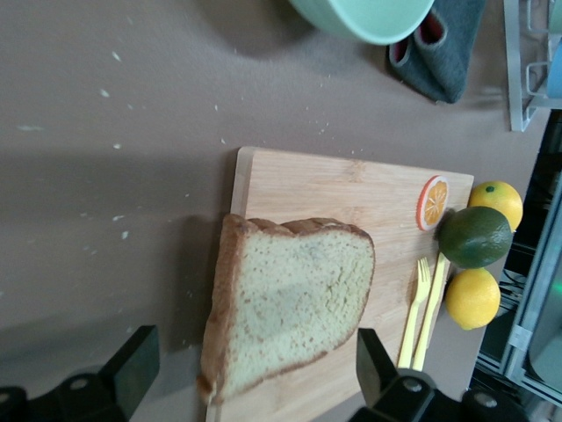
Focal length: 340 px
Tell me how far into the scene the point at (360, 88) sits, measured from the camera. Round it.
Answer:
It's 26 centimetres away.
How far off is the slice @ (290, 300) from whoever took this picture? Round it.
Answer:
Its depth is about 22 centimetres.
